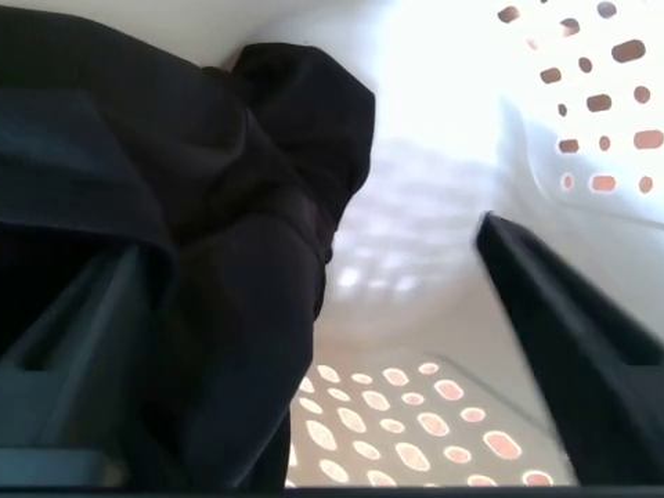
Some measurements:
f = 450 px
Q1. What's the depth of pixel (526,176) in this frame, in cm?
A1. 43.2 cm.

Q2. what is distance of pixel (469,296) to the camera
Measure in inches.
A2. 17.9 in.

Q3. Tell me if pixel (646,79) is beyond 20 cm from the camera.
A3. Yes.

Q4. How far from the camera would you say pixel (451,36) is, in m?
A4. 0.396 m.

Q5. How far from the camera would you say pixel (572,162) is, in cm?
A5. 39.8 cm.

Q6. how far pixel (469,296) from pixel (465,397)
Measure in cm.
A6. 12.5 cm.

